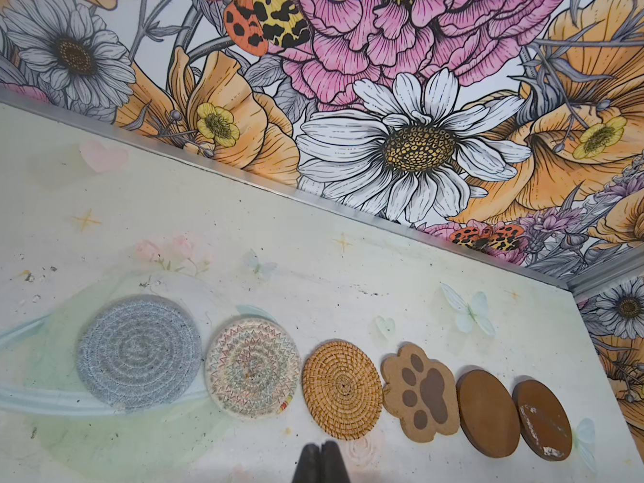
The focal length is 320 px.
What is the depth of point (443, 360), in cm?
48.2
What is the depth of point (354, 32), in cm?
36.1
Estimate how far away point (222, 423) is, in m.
0.32
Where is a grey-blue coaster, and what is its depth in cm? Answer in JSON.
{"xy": [139, 350], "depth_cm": 31.9}
